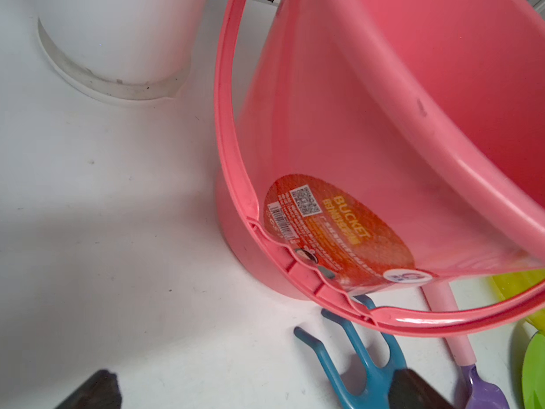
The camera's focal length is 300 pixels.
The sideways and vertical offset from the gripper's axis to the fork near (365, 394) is 0.08 m to the right and 0.12 m down.
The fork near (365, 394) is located 0.16 m from the end effector's fingertips.
